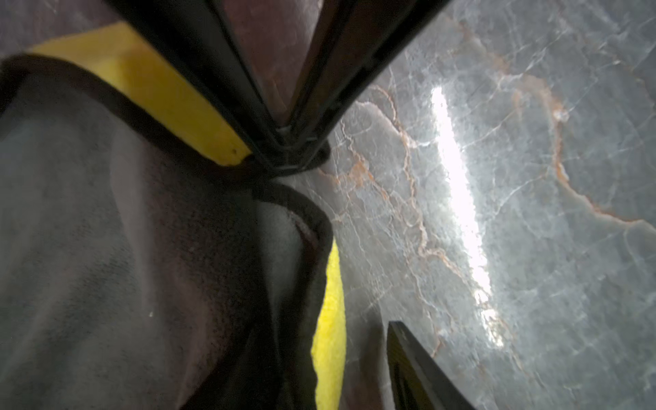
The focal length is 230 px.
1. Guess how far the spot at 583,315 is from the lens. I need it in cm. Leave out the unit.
9.7
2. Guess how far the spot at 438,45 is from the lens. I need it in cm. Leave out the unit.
11.4
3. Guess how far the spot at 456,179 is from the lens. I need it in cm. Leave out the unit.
10.8
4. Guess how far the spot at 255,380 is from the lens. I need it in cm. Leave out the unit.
8.6
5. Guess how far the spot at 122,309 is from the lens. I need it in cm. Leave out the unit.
11.0
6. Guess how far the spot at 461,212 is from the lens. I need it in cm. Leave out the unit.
10.6
